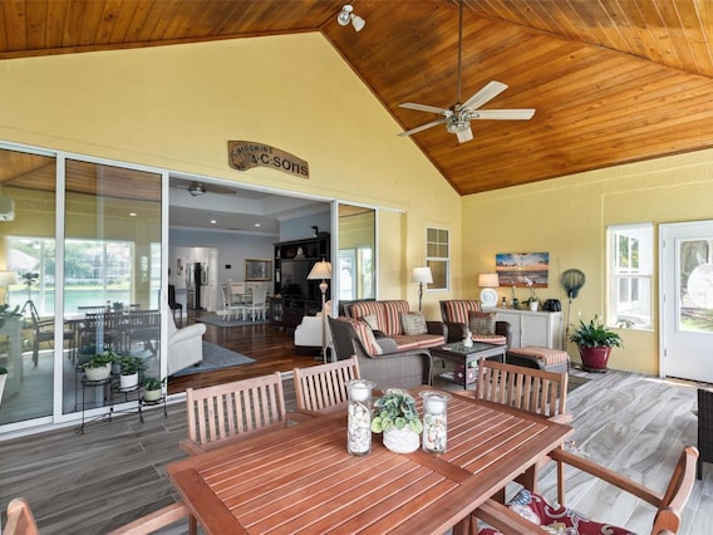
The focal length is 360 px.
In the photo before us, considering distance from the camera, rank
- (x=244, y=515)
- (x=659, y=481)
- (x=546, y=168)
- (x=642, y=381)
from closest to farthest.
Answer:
1. (x=244, y=515)
2. (x=659, y=481)
3. (x=642, y=381)
4. (x=546, y=168)

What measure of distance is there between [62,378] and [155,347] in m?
0.81

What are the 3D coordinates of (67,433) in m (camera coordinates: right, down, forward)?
(-2.51, 1.44, 3.04)

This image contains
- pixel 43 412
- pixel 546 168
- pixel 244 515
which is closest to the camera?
pixel 244 515

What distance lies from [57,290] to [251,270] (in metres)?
8.98

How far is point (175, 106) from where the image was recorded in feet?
12.8

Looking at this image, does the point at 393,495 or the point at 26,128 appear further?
the point at 26,128

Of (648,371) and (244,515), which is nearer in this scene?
(244,515)

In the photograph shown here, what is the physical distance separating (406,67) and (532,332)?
4.57m

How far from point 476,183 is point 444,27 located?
3229 mm

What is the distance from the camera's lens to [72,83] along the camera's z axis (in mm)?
3257

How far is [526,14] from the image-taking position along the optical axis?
12.8 ft

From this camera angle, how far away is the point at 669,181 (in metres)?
5.20

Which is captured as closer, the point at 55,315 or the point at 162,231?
the point at 55,315

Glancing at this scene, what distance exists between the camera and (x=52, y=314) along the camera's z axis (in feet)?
10.5

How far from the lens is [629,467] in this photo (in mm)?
2760

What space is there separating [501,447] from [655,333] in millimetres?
5266

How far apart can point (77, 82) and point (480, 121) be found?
5102 mm

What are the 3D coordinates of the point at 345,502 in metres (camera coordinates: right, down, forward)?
(-0.03, 0.71, 1.10)

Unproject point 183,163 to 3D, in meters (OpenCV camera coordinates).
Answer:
(-1.93, -1.15, 3.95)

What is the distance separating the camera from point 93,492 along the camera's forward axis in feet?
7.40

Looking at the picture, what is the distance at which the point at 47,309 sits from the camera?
3.18m

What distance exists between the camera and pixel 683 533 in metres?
2.10
